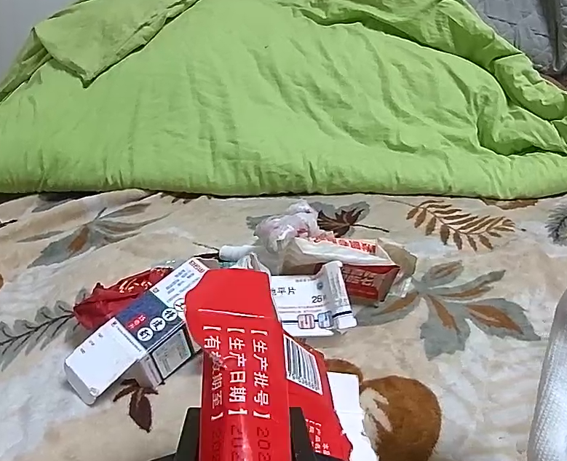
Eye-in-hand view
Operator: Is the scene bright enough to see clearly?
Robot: Yes, the scene is well lit and the objects are easy to see.
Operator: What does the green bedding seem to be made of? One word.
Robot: Fabric
Operator: i need the depth for the spot at (x=244, y=389)
I need it in cm. Roughly is fine.
Robot: roughly 9 cm
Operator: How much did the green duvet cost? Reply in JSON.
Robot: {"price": null, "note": "can't tell from the photo"}
